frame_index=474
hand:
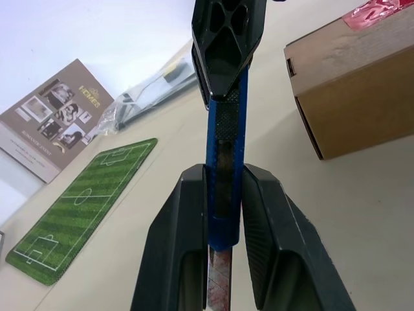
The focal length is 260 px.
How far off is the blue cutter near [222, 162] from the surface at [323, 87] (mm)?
103 mm
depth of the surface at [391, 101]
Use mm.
154 mm
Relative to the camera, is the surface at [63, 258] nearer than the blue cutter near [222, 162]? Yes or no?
No
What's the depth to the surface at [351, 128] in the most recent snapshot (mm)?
169 mm
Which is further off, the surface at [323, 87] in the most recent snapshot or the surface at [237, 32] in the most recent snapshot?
The surface at [323, 87] in the most recent snapshot
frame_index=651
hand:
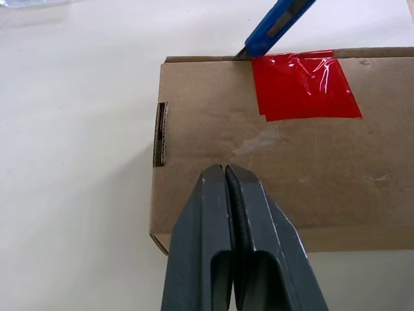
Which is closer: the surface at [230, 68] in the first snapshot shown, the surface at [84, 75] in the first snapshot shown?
The surface at [230, 68] in the first snapshot shown
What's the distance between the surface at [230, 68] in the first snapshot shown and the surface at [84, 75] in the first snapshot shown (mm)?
671 mm
